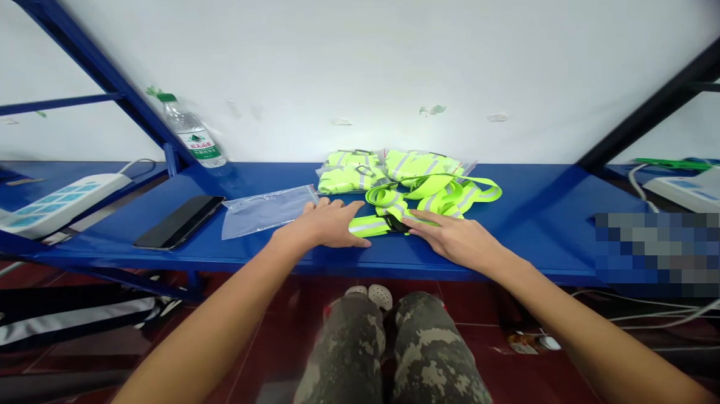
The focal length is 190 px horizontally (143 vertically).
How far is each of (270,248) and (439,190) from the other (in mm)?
307

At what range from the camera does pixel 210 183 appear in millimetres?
606

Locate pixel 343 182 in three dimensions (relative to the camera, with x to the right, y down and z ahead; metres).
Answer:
(-0.034, -0.053, 0.396)

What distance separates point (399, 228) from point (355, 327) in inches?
11.65

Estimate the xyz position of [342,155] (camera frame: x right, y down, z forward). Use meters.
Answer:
(-0.047, -0.166, 0.508)

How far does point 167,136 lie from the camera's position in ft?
1.613

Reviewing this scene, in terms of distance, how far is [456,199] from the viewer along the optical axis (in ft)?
1.226

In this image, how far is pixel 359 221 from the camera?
0.340 metres

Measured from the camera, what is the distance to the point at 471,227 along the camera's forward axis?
0.890 feet

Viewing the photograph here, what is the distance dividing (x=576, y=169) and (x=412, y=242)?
0.628 m

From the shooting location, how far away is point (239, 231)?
32.7cm

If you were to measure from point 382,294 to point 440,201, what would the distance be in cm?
77.8

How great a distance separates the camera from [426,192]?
373mm

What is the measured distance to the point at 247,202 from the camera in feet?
1.283

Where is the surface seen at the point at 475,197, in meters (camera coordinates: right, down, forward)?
(0.231, -0.011, 0.388)

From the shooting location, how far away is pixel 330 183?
15.62 inches
